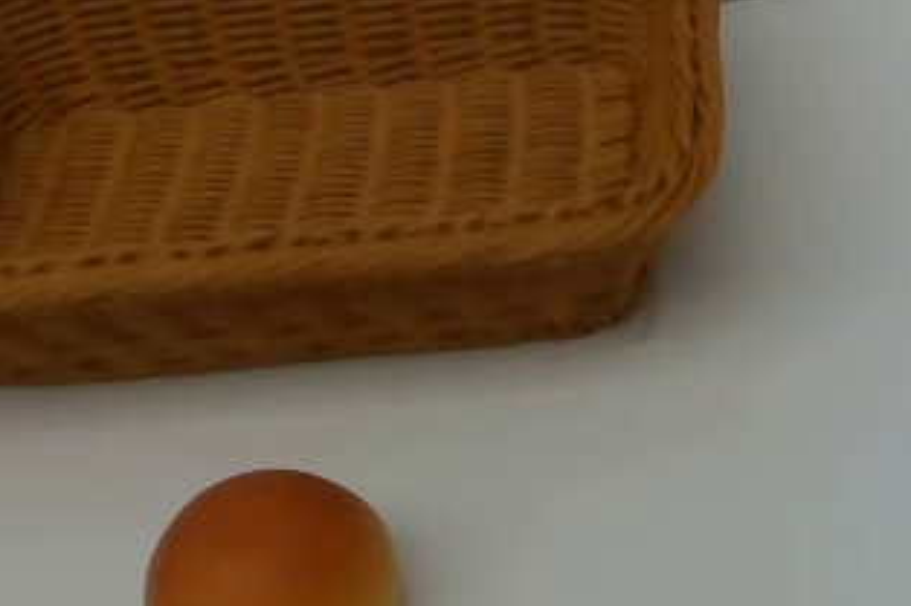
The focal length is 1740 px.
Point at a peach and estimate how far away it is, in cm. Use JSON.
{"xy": [274, 595], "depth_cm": 43.6}
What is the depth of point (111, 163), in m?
0.641
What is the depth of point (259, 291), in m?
0.492
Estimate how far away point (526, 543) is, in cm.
49.3
